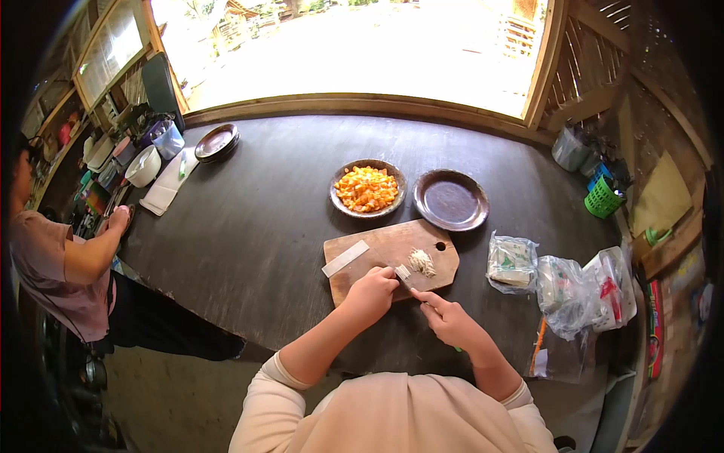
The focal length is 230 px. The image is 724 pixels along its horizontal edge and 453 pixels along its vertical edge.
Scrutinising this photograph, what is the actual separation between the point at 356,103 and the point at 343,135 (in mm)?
180

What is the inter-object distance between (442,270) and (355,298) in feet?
0.655

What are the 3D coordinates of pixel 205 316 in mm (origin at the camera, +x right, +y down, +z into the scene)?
(-376, 216, 421)

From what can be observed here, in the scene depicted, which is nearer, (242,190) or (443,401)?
(443,401)

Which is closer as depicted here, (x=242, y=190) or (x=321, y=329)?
(x=321, y=329)

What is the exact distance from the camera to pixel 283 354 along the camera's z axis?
0.329 metres

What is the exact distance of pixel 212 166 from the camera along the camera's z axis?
680 millimetres

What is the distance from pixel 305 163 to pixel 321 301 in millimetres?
409

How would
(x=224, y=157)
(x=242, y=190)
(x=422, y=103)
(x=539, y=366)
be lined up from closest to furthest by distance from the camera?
(x=539, y=366), (x=242, y=190), (x=224, y=157), (x=422, y=103)

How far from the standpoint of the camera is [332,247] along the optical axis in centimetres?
48.4

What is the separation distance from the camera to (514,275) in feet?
1.318

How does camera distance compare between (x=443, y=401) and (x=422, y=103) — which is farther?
(x=422, y=103)

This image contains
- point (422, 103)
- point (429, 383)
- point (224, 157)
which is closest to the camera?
point (429, 383)

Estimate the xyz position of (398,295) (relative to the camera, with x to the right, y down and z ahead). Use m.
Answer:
(0.063, 0.136, 0.428)

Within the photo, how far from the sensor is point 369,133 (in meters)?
0.720

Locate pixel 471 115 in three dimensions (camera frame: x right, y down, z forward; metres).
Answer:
(0.382, -0.391, 0.715)

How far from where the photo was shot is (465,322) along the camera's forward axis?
32.8 centimetres

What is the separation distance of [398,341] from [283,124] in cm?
82.4

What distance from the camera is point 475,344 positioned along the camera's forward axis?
12.02 inches

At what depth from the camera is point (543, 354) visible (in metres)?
0.328

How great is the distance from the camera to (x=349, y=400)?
0.238 meters

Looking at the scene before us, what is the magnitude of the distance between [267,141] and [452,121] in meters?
0.665

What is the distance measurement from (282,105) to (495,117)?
855 millimetres
